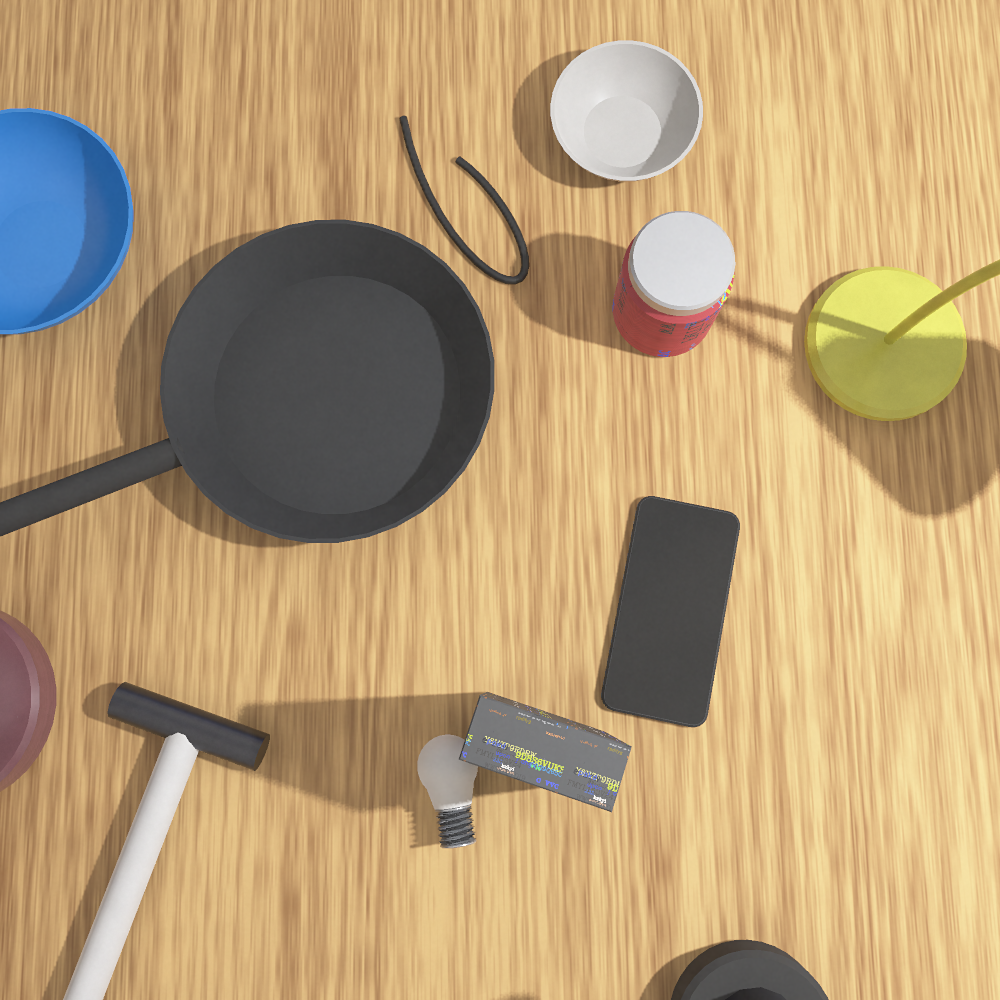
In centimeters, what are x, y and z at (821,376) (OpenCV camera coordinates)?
(23.8, -9.1, 77.0)

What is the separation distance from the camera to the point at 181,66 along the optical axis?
837 millimetres

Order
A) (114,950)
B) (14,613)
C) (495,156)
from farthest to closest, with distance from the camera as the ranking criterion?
(495,156) > (14,613) > (114,950)

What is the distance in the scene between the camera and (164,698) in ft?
2.41

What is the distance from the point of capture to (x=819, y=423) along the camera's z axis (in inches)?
30.68

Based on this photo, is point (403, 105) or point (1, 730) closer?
point (1, 730)

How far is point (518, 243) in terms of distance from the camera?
0.80 m

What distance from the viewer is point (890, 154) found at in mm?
815

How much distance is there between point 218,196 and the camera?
817 millimetres

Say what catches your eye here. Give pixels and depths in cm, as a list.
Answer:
- box [545,750]: 57.0 cm
- bulb [449,788]: 70.1 cm

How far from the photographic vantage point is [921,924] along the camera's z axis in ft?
2.35

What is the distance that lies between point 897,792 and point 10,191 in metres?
0.80

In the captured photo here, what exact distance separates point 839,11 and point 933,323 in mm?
274

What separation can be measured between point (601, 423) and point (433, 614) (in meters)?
0.19

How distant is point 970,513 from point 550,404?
0.32 metres

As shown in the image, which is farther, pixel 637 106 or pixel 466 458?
pixel 637 106

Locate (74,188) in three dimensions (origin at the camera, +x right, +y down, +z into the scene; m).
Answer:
(-0.332, -0.243, 0.812)

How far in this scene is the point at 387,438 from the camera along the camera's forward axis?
77.8cm
